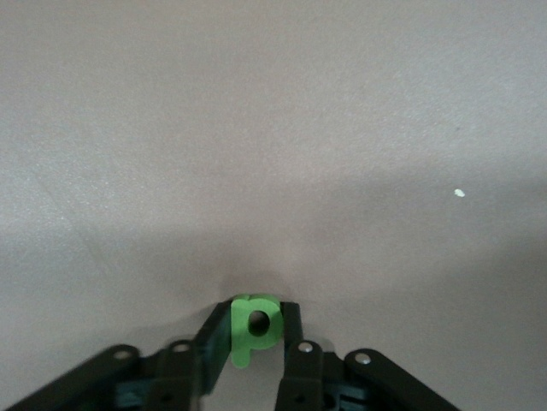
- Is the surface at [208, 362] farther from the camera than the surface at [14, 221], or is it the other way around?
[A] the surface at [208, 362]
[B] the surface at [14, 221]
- B
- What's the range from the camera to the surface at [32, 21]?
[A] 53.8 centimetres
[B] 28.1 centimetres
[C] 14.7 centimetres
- C
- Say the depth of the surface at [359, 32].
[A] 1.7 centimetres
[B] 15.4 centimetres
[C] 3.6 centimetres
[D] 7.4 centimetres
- B
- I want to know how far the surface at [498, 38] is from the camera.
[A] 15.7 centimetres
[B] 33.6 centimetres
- A
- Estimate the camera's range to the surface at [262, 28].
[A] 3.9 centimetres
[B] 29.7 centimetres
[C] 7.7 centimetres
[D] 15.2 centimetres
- D
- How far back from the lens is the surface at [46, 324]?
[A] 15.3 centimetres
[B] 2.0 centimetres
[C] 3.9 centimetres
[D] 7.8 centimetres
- A
